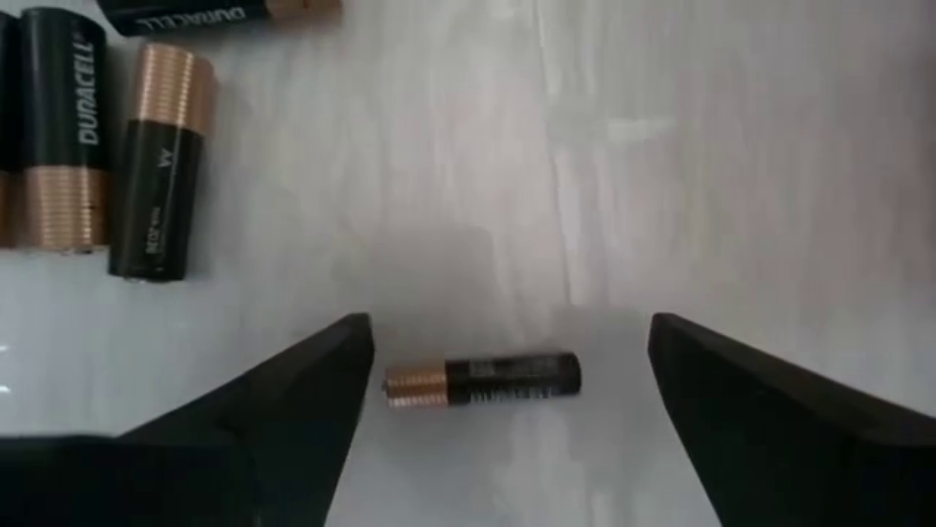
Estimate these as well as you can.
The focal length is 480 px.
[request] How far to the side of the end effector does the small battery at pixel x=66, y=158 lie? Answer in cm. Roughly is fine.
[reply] left by 9 centimetres
